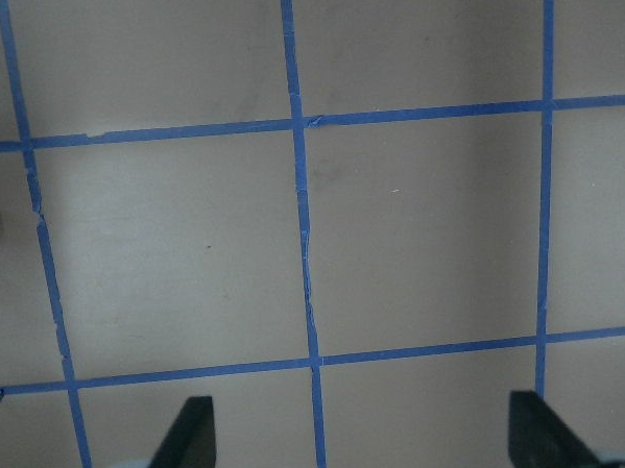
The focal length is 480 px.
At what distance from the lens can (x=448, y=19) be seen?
43.1 centimetres

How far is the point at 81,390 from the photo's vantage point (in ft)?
1.608

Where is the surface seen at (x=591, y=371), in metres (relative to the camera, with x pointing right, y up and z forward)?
(0.299, -0.148, 0.513)

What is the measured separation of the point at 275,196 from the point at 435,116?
167 millimetres

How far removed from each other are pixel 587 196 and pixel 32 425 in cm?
60.2

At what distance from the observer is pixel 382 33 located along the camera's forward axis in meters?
0.431

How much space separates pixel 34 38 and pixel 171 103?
12.5 centimetres

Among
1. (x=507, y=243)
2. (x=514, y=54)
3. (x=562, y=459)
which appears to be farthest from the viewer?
(x=507, y=243)

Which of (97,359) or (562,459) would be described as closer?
(562,459)

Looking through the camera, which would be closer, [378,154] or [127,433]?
[378,154]

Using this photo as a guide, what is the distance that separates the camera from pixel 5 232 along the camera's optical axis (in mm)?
451

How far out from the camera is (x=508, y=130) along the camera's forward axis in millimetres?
455

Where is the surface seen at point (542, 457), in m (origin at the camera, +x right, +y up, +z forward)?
(0.058, -0.057, 0.122)

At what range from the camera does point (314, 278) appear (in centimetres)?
47.7

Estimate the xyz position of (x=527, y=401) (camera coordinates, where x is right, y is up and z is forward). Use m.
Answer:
(0.060, -0.047, 0.135)

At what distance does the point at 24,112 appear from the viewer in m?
0.430

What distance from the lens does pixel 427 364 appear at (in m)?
0.502

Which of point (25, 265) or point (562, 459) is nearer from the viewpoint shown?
point (562, 459)

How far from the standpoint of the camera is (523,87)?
447 mm

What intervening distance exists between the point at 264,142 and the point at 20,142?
21.6 cm

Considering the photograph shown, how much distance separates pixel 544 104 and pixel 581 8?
0.090 metres

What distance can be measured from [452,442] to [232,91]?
429 millimetres

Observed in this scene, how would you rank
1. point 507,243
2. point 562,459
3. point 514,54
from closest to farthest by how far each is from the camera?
point 562,459, point 514,54, point 507,243
